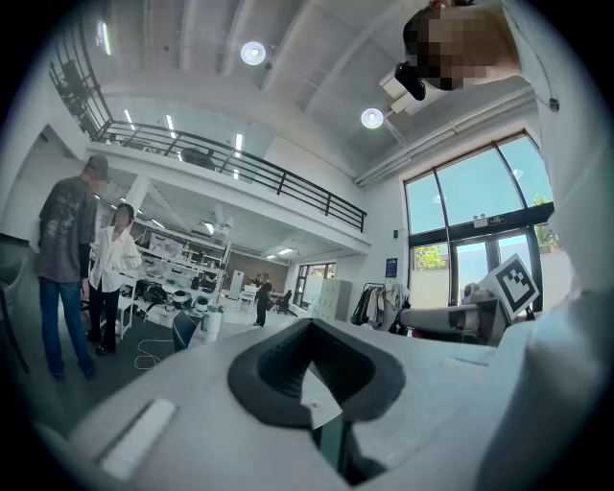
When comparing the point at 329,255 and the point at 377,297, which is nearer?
the point at 377,297

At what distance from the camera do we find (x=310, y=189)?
3.380 meters

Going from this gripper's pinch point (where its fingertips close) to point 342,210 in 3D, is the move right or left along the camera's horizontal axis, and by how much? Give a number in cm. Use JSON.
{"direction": "right", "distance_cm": 93.2}

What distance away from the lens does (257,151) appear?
4684 mm

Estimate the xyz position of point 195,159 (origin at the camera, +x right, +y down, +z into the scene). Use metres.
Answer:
(-2.343, -1.831, 2.284)

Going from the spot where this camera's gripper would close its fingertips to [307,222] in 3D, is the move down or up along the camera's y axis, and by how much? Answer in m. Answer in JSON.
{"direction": "up", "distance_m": 0.583}

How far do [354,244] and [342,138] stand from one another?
3.157 meters

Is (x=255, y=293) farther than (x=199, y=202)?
Yes

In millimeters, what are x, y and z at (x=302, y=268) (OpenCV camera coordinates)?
(-238, 911, 6124)

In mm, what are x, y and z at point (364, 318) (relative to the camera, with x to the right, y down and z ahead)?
(1143, 1464, 2698)

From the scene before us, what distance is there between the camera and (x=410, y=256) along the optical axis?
293.0 centimetres

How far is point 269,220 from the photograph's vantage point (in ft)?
8.886

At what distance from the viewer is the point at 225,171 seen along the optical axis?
8.613ft

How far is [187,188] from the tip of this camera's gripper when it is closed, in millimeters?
2986

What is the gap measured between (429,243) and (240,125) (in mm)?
6276

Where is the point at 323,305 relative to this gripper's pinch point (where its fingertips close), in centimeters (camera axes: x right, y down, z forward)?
(43.9, 161.7, 389.9)

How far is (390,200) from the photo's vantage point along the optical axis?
3.478 m

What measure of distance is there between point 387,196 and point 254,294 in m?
5.646

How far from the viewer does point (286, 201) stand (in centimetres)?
271.3

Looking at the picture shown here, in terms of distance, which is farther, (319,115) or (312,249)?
(312,249)

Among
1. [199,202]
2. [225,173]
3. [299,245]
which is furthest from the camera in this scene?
[299,245]

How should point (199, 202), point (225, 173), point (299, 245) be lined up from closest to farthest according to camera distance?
1. point (225, 173)
2. point (199, 202)
3. point (299, 245)

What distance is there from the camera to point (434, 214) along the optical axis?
2.639 metres

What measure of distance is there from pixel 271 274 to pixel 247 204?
4075 millimetres

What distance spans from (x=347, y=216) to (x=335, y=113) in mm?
2818

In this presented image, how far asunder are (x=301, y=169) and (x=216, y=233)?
2.550m

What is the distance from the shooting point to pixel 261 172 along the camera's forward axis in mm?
2931
